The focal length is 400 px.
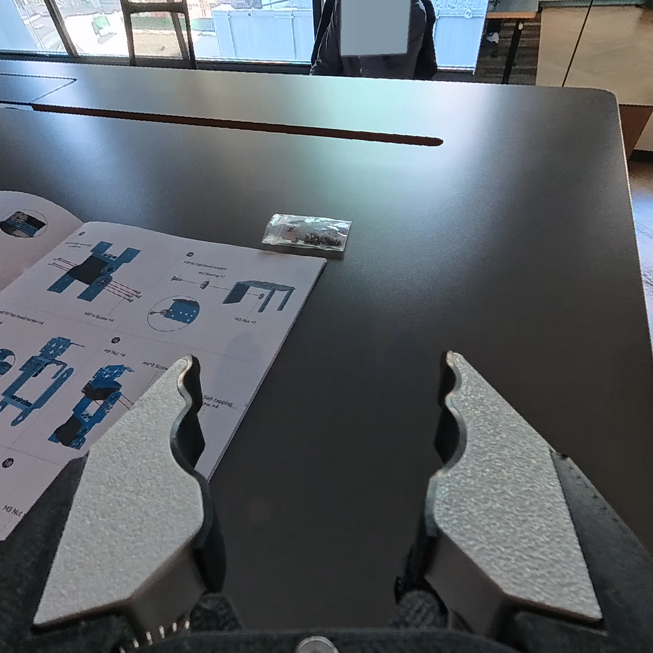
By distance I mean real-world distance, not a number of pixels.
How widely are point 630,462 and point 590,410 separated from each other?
28 millimetres

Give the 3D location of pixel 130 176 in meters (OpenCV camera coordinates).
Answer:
(-0.186, -0.133, 0.400)

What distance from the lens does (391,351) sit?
223mm

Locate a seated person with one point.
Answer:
[372, 44]

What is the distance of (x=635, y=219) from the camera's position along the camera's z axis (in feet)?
7.848

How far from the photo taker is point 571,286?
0.254m

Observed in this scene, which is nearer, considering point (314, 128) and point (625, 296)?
point (625, 296)

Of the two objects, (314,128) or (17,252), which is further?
(314,128)

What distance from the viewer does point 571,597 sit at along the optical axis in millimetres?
55

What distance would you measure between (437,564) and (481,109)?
1.630 ft

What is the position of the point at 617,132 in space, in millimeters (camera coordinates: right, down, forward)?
(267, -171, 405)

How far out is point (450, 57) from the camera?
10.711 ft

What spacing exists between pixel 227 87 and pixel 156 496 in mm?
603

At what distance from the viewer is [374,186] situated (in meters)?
0.359

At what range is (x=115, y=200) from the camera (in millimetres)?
368

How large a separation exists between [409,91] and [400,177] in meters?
0.209

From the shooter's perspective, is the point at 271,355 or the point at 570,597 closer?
the point at 570,597

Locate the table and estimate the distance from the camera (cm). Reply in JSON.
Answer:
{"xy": [439, 322], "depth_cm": 23.8}

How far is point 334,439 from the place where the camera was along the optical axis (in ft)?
0.605
